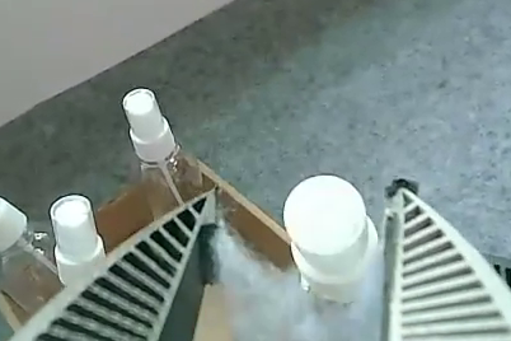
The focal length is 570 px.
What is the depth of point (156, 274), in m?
0.104
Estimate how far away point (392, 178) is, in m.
0.416
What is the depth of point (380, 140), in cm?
44.0
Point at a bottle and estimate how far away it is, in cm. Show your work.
Location: (78, 250)
Opposite edges: (57, 242), (96, 234)
Size in pixels = sqrt((96 - 57)**2 + (242 - 234)**2) = 40 px
Actual size ~ 1.7 cm
Distance from the camera = focal length * actual size / size in pixels = 570 * 1.7 / 40 = 24.2 cm
